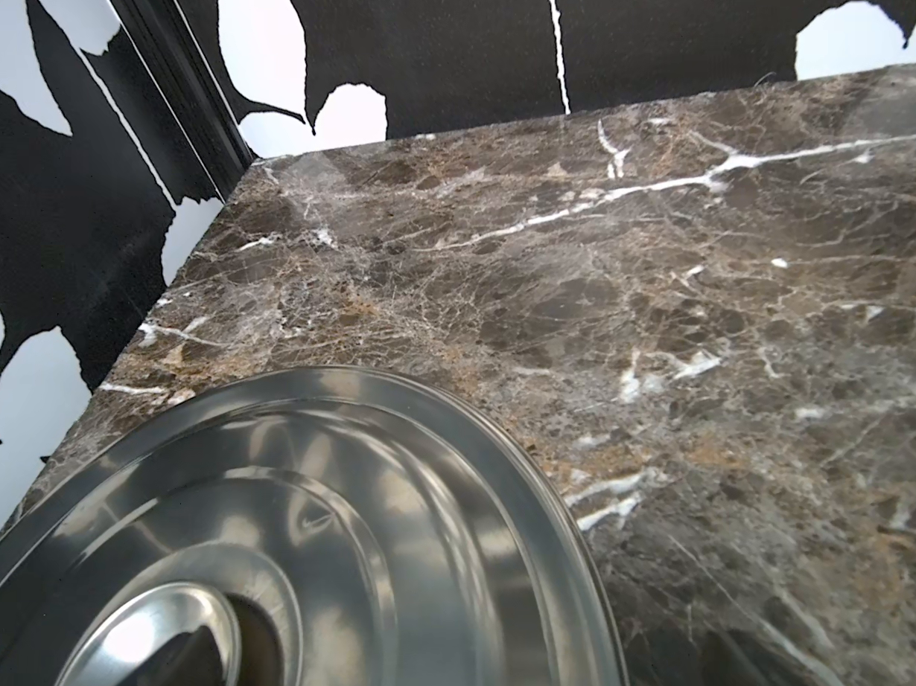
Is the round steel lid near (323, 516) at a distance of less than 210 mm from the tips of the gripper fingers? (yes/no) yes
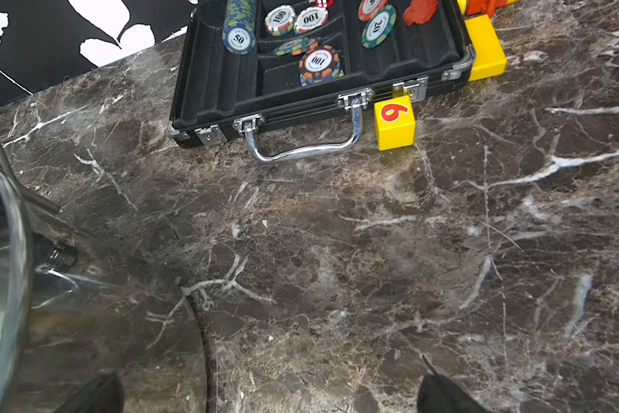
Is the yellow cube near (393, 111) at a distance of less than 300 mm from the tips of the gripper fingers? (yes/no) yes
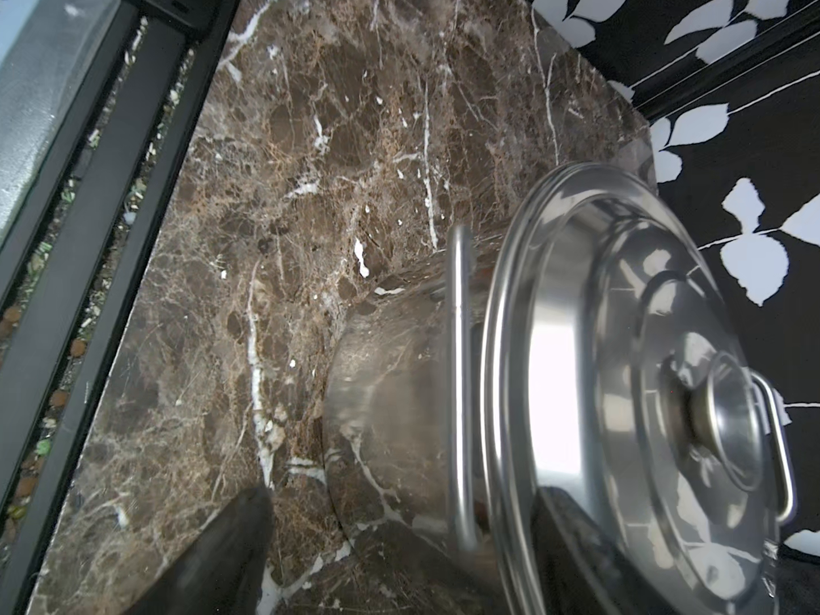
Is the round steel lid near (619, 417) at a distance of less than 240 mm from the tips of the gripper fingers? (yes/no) yes
